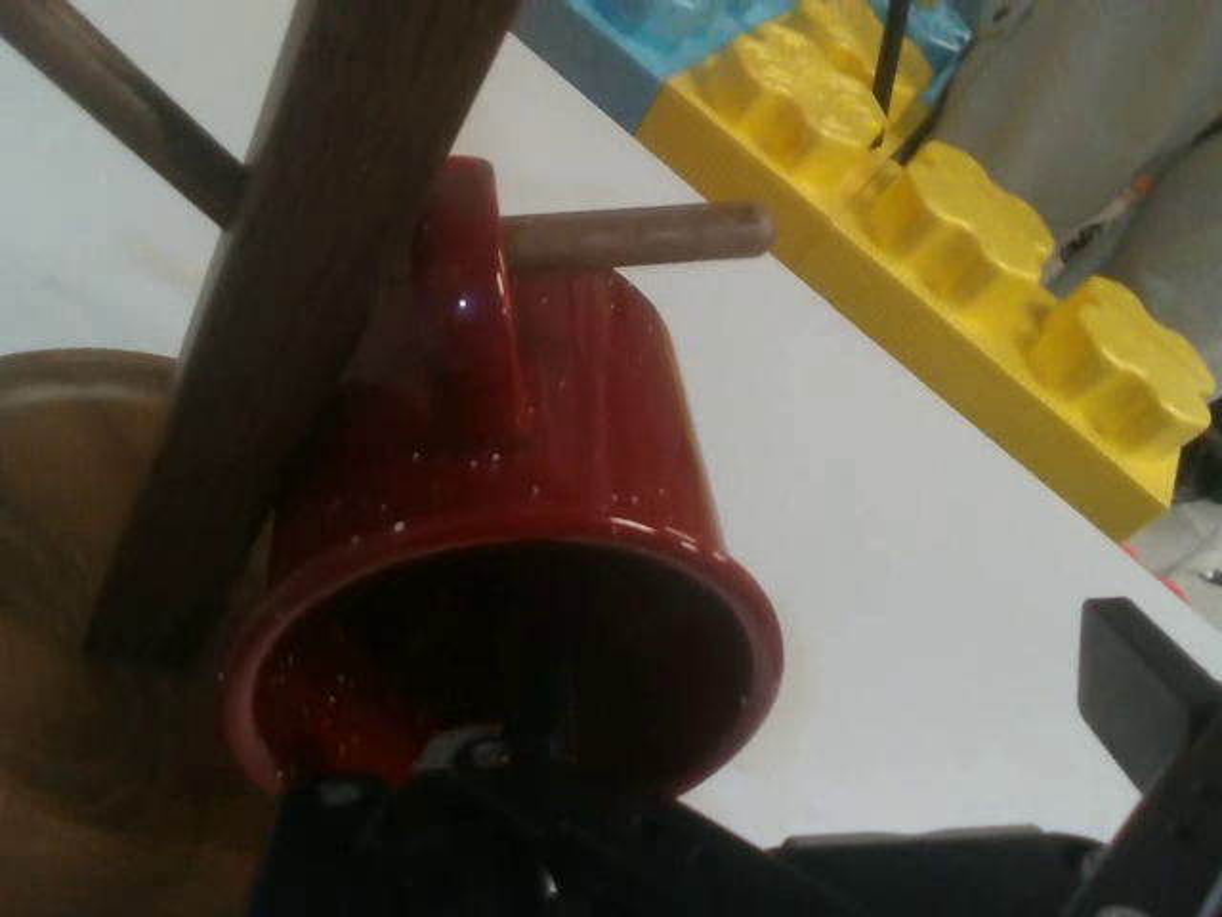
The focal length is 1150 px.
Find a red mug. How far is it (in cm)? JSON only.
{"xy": [493, 514], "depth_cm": 18.0}
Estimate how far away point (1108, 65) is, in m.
0.871
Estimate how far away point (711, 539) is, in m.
0.198
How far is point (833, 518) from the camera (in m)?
0.436
